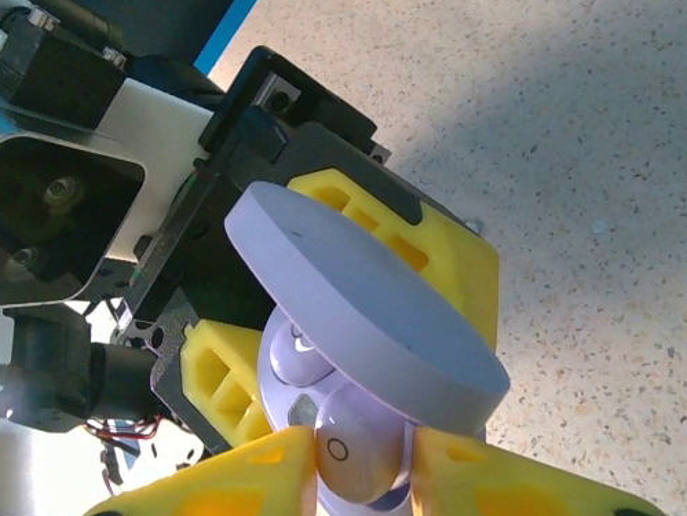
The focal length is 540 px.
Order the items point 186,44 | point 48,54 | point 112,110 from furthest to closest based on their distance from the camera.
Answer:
point 186,44, point 112,110, point 48,54

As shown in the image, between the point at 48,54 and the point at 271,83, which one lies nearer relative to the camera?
the point at 48,54

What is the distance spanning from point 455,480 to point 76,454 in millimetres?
599

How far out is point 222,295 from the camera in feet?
0.509

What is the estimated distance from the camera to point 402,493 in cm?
9.5

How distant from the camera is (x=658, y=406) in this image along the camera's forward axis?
0.240 m

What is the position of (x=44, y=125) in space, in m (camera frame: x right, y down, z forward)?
(-0.058, -0.026, 0.105)

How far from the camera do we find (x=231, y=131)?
15.5 centimetres

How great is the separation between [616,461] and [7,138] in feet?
0.869

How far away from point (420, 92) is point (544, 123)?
0.103 m

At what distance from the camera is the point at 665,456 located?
9.17 inches

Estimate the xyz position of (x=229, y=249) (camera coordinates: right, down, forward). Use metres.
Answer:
(-0.033, -0.002, 0.155)

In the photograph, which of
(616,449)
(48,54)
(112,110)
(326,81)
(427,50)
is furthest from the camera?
(326,81)

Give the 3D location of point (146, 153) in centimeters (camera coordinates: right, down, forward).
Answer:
(-5.4, -2.8, 14.8)

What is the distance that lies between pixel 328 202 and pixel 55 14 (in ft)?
0.270

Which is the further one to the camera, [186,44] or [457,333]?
[186,44]

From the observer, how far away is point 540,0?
0.342 meters

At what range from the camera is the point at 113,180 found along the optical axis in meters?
0.122

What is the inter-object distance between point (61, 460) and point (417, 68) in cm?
53.6

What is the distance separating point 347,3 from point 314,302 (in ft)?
1.504

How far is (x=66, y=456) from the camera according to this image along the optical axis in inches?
22.59

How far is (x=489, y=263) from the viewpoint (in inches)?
5.04

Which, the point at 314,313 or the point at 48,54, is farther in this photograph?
the point at 48,54
